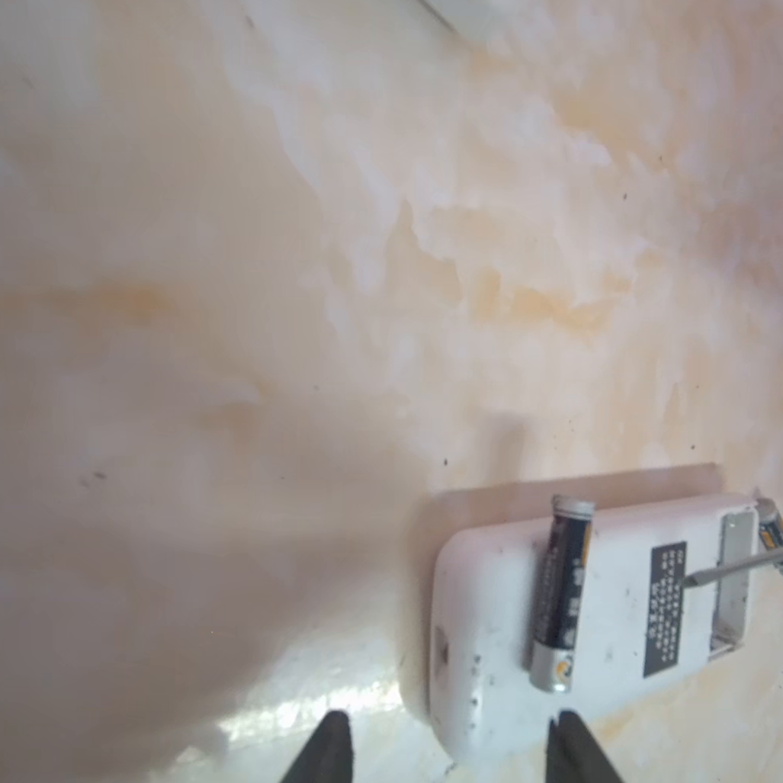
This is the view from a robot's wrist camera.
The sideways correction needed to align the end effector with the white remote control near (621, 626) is 2.0 inches to the right.
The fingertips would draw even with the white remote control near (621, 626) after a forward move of 1.8 inches.
